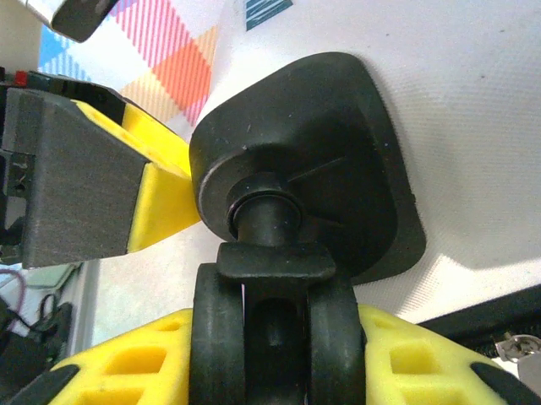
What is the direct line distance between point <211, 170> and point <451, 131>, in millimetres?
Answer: About 73 mm, straight-line.
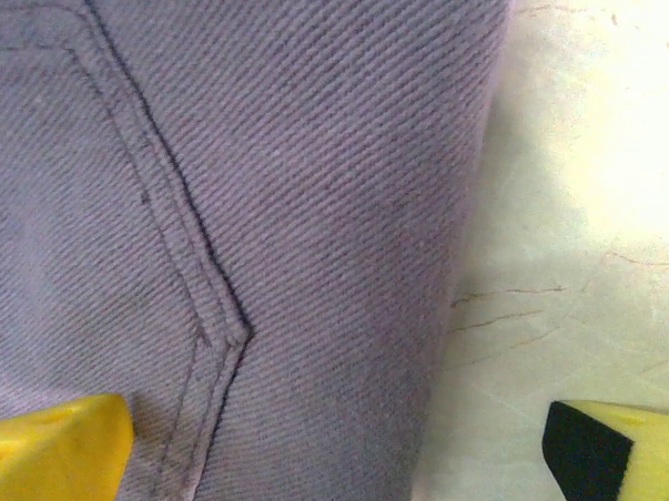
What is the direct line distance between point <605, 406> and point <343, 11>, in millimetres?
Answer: About 84 mm, straight-line.
